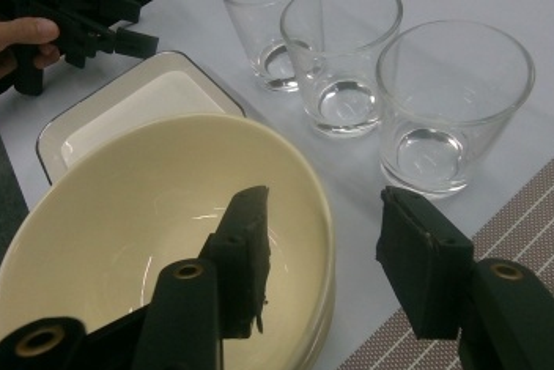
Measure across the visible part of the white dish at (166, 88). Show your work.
Actual span: about 15.9 cm
Edge pixels: (38, 142), (212, 80)
Apparent span = sqrt((212 - 38)^2 + (142 - 80)^2) = 185 px
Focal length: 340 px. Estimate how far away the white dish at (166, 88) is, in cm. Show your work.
Distance from the camera = focal length * actual span / apparent span = 340 * 15.9 / 185 = 29.2 cm
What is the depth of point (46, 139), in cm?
29.4
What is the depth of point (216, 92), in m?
0.284
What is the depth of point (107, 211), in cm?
16.2
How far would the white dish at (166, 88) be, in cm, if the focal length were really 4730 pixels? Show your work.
Distance from the camera = focal length * actual span / apparent span = 4730 * 15.9 / 185 = 406.5 cm
